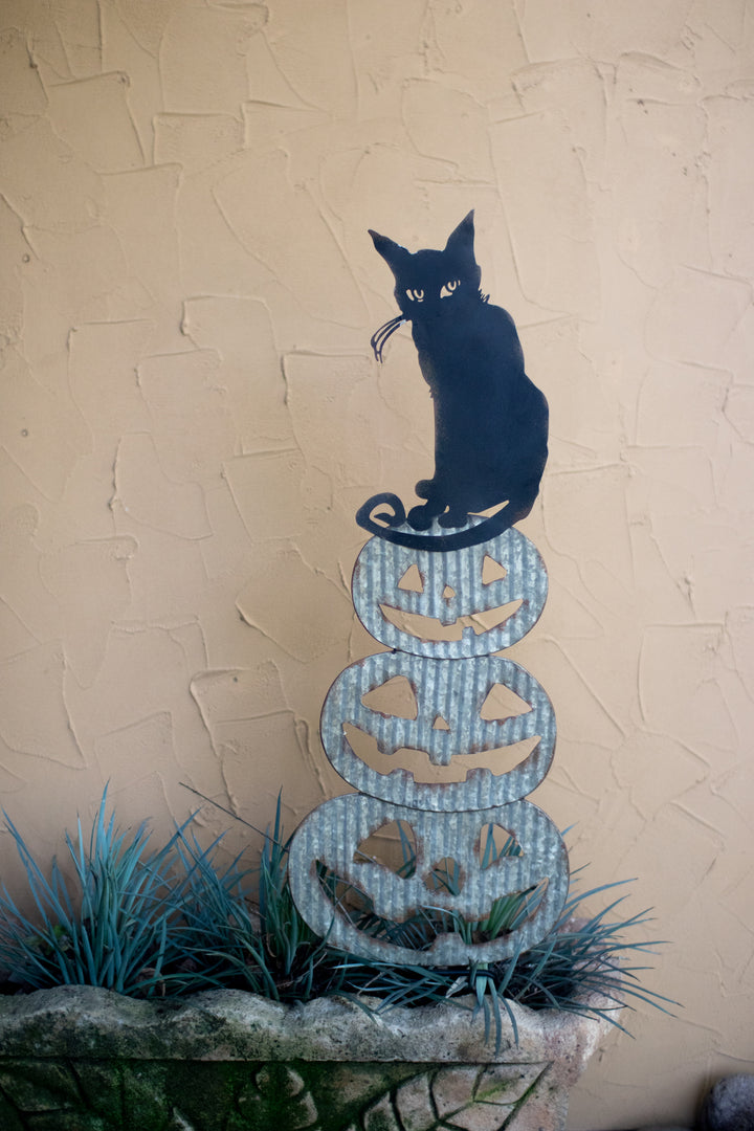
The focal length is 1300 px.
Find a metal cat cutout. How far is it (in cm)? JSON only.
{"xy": [461, 401], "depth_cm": 136.8}
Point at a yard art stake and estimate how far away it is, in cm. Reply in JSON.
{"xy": [448, 660], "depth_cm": 139.3}
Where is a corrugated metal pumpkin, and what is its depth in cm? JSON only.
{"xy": [416, 891], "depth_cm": 139.1}
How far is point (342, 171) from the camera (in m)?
1.571
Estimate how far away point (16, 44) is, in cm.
156.1
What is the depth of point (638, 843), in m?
1.620
